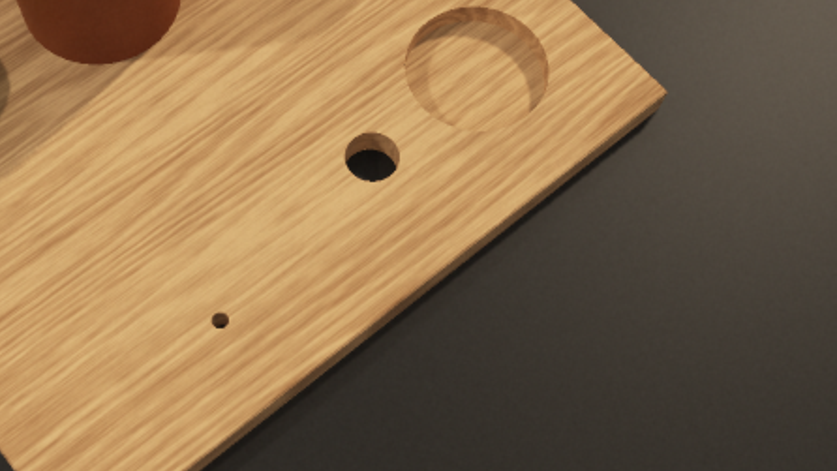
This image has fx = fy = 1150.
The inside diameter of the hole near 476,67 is 3.7 cm.
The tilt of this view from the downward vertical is 25 deg.
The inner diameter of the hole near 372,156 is 1.4 cm.
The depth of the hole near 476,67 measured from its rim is 0.7 cm.
